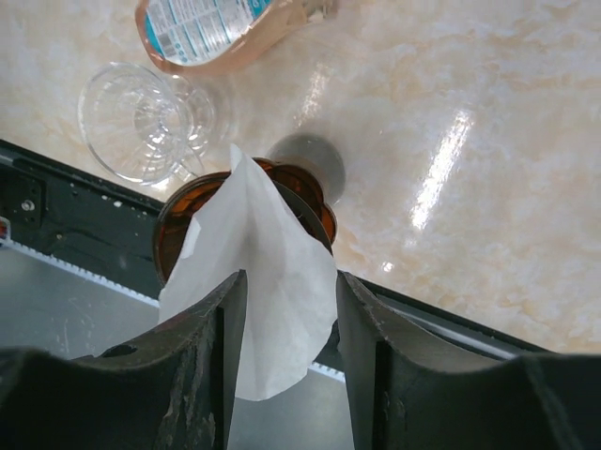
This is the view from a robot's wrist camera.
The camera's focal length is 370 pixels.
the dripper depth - 209 millimeters.
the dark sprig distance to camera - Not in frame.
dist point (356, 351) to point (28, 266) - 574 millimeters.
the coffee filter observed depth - 175 millimeters.
